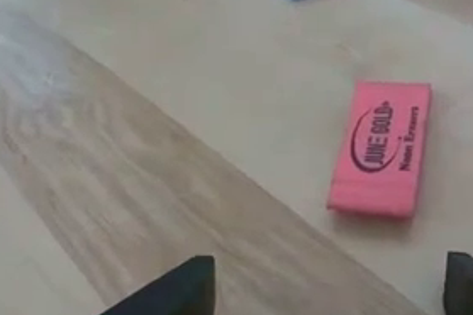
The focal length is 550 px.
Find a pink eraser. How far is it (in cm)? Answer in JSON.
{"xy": [380, 161], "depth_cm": 11.8}
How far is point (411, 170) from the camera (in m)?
0.116
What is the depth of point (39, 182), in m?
0.139
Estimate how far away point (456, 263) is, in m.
0.102
